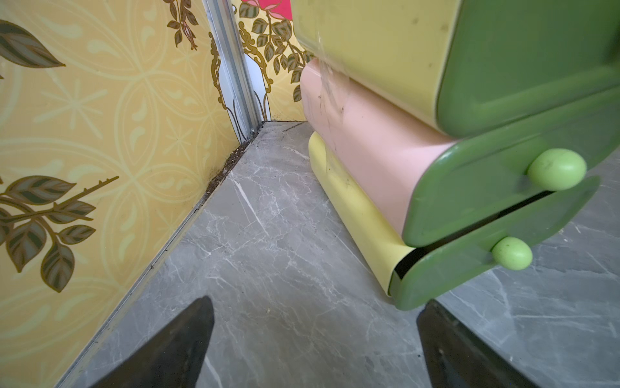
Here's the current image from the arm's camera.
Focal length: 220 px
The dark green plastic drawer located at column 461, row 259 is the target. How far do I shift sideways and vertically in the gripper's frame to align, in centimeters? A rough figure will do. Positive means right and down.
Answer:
[11, 3]
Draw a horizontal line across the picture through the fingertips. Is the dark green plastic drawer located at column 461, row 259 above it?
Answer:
yes
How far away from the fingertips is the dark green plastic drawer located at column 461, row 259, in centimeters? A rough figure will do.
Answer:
13
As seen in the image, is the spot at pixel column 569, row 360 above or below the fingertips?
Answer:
below
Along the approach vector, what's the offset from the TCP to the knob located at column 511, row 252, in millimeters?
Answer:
63
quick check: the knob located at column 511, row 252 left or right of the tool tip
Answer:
right
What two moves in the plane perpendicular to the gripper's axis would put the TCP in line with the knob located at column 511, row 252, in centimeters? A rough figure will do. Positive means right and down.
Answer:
[15, 3]
